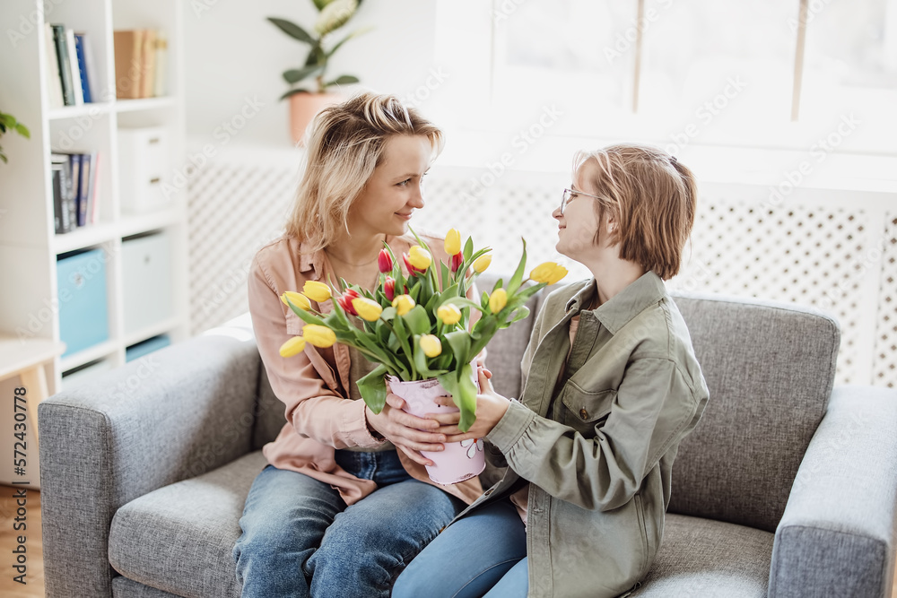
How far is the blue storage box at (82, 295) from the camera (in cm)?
300.8
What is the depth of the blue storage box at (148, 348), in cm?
350.6
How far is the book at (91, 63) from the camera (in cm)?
296.9
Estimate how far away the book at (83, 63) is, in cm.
293.9
